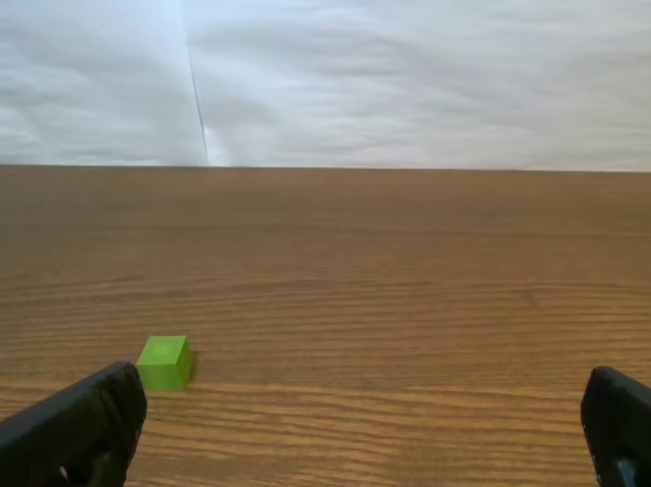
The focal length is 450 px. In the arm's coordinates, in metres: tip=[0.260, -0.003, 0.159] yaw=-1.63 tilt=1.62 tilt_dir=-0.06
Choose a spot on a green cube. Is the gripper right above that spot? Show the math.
Green cube: pixel (165, 362)
Where the gripper would land: below the image
Error right in the image ≈ -0.138 m
Error up in the image ≈ 0.133 m
Image right, in the arm's axes = (cos(yaw), sin(yaw)) = (cos(-1.63), sin(-1.63)) = (-0.059, -0.998)
Image up, in the arm's axes = (-sin(yaw), cos(yaw)) = (0.998, -0.059)
Move = error right × image right + error up × image up = -0.138 × (-0.059, -0.998) + 0.133 × (0.998, -0.059) = (0.141, 0.130) m
New position = tip + move = (0.260, -0.003) + (0.141, 0.130) = (0.401, 0.127) m
Length of the move = √(0.141² + 0.130²) = 0.192 m
Lined up (within 0.02 m)? 0.192 ≥ 0.02, so no
